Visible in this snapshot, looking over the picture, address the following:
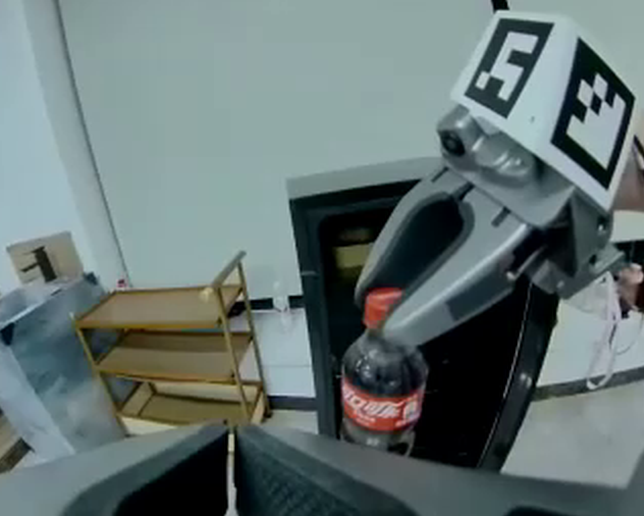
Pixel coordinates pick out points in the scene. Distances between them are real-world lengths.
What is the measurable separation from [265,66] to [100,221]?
0.996m

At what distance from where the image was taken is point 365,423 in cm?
20.8

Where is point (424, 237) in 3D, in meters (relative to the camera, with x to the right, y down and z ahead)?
(0.075, -0.015, 0.230)

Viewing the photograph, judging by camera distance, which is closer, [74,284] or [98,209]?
[74,284]

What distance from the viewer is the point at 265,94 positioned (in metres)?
1.074

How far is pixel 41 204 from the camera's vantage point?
40.91 inches

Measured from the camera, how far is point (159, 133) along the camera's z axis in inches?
43.91

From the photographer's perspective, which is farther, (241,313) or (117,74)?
(241,313)

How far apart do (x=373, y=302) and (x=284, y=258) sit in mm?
1120

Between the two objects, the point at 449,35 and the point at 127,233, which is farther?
the point at 127,233

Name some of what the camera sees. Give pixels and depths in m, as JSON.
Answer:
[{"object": "soda bottle", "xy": [384, 392], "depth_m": 0.195}]

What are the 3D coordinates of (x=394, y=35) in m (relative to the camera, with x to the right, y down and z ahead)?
(0.295, -0.777, 1.004)

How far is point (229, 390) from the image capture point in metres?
1.350

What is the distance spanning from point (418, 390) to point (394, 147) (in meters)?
1.083

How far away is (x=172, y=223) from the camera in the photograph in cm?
125.8

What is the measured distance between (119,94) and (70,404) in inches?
53.37

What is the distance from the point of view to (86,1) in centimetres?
87.5

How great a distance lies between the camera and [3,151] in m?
0.940
